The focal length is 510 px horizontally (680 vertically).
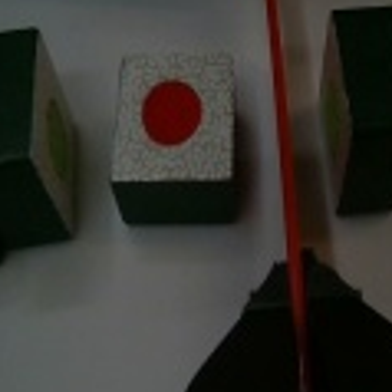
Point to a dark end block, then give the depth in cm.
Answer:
[370,106], 13.3 cm

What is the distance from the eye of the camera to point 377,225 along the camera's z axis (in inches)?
6.23

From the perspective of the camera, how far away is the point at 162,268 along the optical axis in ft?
0.53

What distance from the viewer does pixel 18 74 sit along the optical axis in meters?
0.15

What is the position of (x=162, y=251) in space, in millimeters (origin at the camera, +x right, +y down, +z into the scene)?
(-10, 13, 163)

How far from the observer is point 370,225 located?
0.520 ft

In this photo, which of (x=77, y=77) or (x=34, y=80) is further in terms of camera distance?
(x=77, y=77)

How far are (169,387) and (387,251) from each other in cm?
7.4

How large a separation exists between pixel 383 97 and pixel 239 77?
0.06 meters

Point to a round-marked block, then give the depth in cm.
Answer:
(172, 149), 15.1 cm

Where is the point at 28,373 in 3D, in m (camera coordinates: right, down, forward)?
(-0.048, 0.039, 0.155)

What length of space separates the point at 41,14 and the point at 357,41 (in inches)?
4.76

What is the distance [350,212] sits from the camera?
0.16 meters

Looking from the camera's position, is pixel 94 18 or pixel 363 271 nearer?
pixel 363 271

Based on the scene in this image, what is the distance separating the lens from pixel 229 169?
147 mm

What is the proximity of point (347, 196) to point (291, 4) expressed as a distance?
7.0cm

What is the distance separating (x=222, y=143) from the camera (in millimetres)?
150

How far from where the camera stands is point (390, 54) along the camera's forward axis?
0.14 metres
